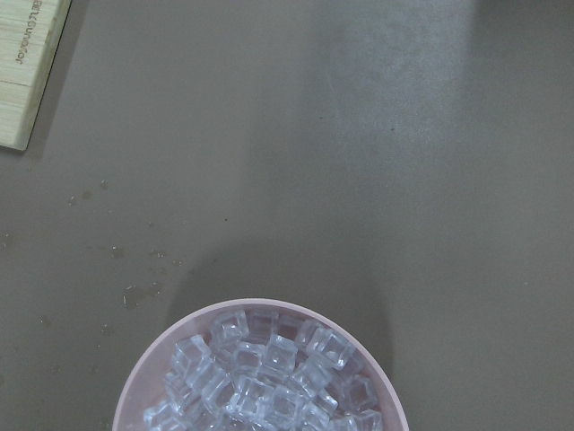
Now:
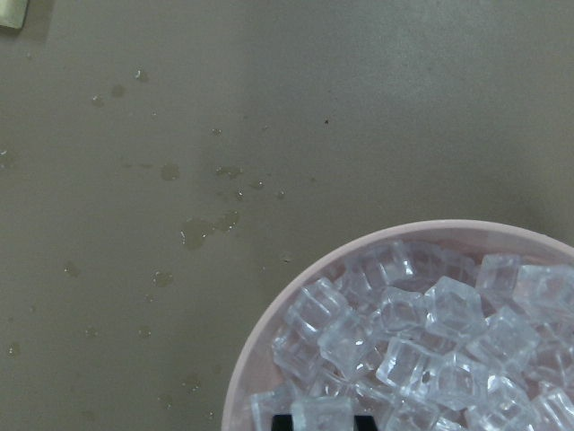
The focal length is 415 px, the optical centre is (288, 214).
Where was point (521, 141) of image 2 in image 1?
[358, 236]
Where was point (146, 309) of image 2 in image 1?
[95, 352]
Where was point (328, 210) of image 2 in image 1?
[225, 282]
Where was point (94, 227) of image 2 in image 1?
[63, 291]
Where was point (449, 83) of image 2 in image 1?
[309, 195]
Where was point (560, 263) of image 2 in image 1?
[326, 327]
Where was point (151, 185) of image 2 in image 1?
[104, 261]
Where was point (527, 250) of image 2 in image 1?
[309, 318]
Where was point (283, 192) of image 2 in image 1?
[195, 269]
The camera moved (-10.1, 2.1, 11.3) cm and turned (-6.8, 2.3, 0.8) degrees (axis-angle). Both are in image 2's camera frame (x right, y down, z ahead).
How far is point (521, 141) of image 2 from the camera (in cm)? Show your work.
In image 1: (358, 236)
Lens distortion: small
Without the rotation = (358, 236) rotated by (6.8, -2.3, -0.8) degrees = (341, 186)
Disparity in x = 341 − 521 = -180 px
Pixels from centre = 341 − 288 = 53 px
Depth = (focal length × move right − pixels from centre × move ahead) ÷ disparity = (415 × (-10.1) − 53 × 11.3) ÷ (-180) = (-4191.5 − 598.9) ÷ (-180) = -4790.4 ÷ (-180) = 26.6 cm
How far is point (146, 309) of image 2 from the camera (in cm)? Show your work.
In image 1: (95, 352)
Lens distortion: small
Without the rotation = (95, 352) rotated by (6.8, -2.3, -0.8) degrees = (83, 304)
Disparity in x = 83 − 146 = -63 px
Pixels from centre = 83 − 288 = -205 px
Depth = (focal length × move right − pixels from centre × move ahead) ÷ disparity = (415 × (-10.1) − (-205) × 11.3) ÷ (-63) = (-4191.5 − (-2316.5)) ÷ (-63) = -1875 ÷ (-63) = 29.8 cm
